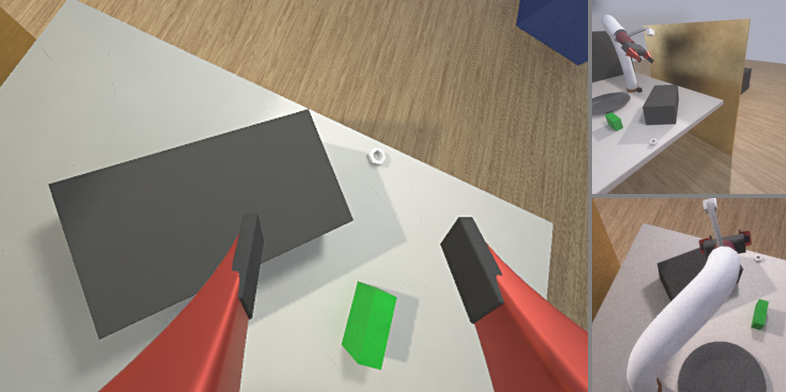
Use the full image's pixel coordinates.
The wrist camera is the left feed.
(1) Quick sanity check: is the block at <368, 326> closer than 0.1 m to the end effector tips?
Solution: no
(2) In a straight line, how far is the nut from the fingertips? Reply in plain English.
Solution: About 0.326 m straight-line.
